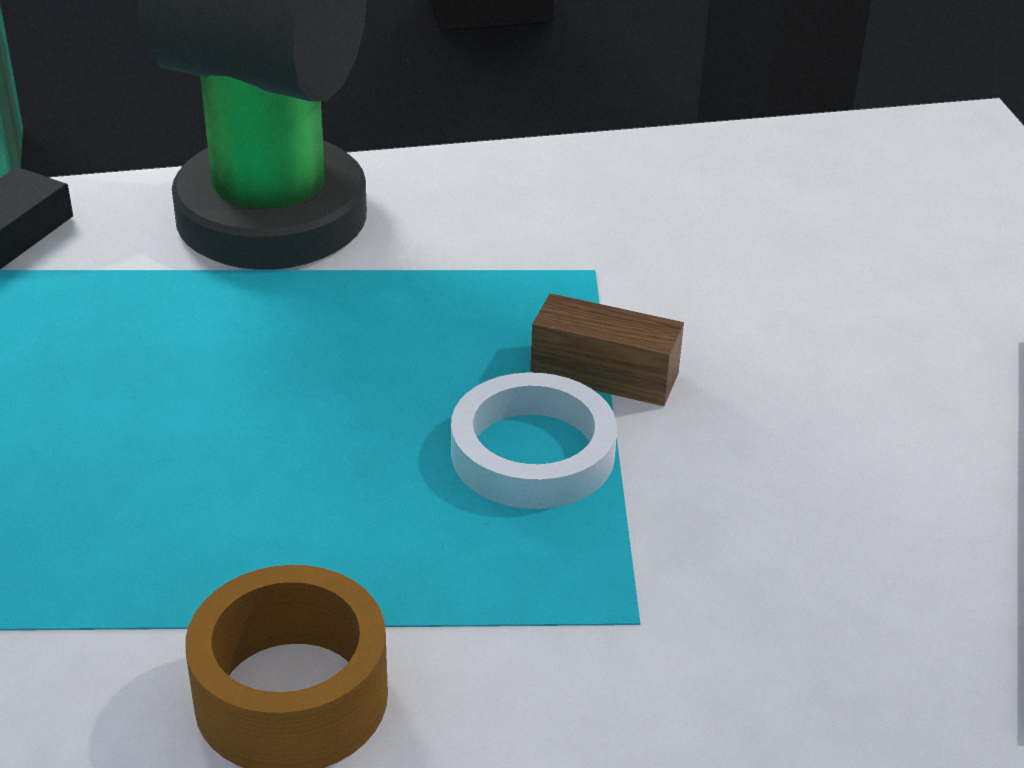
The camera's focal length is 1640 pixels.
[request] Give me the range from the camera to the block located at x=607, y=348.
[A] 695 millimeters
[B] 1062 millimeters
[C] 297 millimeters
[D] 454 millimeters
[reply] [B]
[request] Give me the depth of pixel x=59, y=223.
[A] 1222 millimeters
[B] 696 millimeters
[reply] [A]
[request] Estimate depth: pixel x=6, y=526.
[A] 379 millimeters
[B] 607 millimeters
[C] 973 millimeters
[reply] [C]
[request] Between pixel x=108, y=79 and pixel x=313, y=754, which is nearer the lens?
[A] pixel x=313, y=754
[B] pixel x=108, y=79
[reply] [A]
